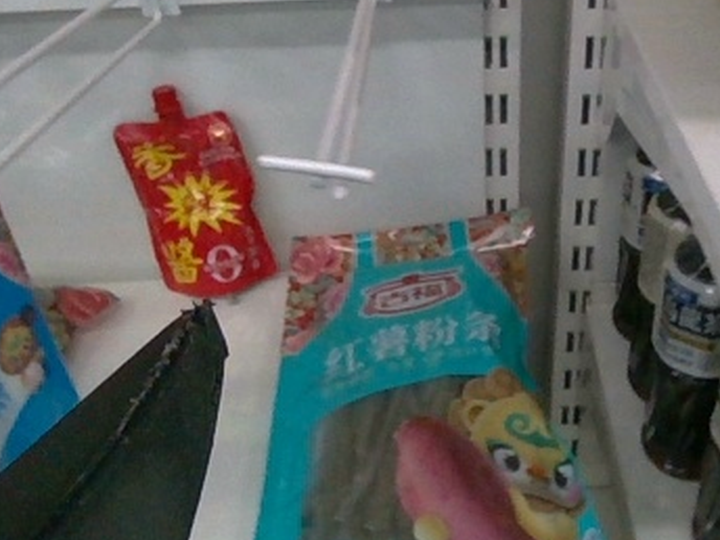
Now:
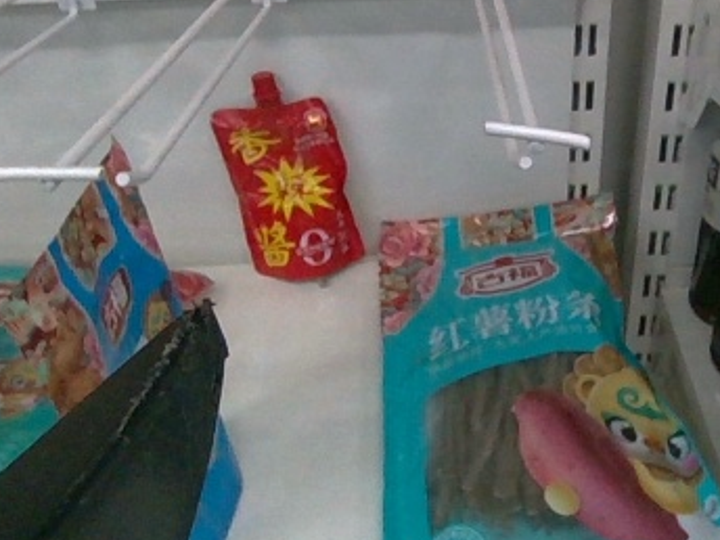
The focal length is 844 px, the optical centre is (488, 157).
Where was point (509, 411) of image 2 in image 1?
[392, 437]
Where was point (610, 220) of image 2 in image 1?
[527, 236]
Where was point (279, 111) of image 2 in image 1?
[182, 126]
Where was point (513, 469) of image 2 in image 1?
[389, 500]
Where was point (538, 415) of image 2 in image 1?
[419, 443]
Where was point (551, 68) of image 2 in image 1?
[461, 80]
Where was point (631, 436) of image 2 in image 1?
[514, 465]
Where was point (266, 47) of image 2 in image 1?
[165, 59]
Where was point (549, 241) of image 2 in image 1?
[461, 258]
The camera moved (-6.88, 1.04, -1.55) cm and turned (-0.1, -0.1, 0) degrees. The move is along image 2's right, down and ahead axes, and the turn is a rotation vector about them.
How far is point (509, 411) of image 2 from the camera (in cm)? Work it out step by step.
In image 1: (392, 437)
Lens distortion: small
With the camera's turn undone = (392, 437) rotated by (0.1, 0.1, 0) degrees = (394, 435)
Disparity in x = 394 − 509 = -115 px
Pixels from centre = 394 − 488 = -94 px
Depth = (focal length × move right − pixels from centre × move ahead) ÷ disparity = (844 × (-6.88) − (-94) × (-1.55)) ÷ (-115) = (-5806.72 − 145.7) ÷ (-115) = -5952.42 ÷ (-115) = 51.8 cm
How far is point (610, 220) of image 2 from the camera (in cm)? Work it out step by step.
In image 1: (527, 236)
Lens distortion: small
With the camera's turn undone = (527, 236) rotated by (0.1, 0.1, 0) degrees = (528, 235)
Disparity in x = 528 − 610 = -82 px
Pixels from centre = 528 − 488 = 40 px
Depth = (focal length × move right − pixels from centre × move ahead) ÷ disparity = (844 × (-6.88) − 40 × (-1.55)) ÷ (-82) = (-5806.72 − (-62)) ÷ (-82) = -5744.72 ÷ (-82) = 70.1 cm
